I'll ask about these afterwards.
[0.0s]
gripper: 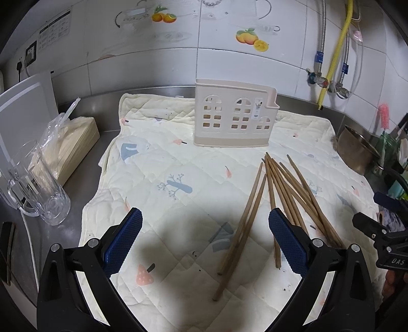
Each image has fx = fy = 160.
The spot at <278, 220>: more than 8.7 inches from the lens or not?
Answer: no
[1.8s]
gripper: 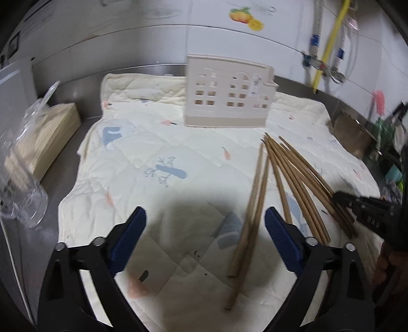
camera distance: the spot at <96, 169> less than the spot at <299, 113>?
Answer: yes
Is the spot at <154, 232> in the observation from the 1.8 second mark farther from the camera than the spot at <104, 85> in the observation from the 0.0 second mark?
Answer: no
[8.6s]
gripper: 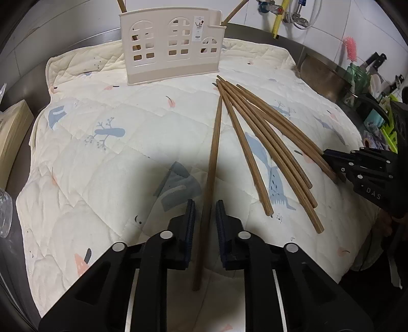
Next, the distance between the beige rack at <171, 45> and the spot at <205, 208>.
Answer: 10.1 inches
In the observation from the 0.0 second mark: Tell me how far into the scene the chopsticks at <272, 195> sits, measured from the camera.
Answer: 9.8 inches
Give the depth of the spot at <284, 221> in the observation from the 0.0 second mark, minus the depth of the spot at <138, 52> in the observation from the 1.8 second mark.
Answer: -8.0 inches
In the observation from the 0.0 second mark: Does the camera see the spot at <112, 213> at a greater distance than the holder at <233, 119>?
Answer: no
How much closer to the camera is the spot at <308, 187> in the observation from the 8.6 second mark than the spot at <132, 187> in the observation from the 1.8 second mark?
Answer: 1.7 inches
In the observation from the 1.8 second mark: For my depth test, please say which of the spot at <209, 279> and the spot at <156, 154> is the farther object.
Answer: the spot at <156, 154>
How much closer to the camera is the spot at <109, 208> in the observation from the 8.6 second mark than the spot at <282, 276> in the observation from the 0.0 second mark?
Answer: 1.2 inches
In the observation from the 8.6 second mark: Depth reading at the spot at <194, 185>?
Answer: 5.4 inches
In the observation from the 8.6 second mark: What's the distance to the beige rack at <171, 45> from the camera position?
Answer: 8.1 inches
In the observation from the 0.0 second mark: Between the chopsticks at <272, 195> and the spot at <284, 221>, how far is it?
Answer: 7.0 inches
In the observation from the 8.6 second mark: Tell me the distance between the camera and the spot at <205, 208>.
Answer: 5.0 inches
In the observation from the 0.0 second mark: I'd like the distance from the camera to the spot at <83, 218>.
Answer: 6.9 inches
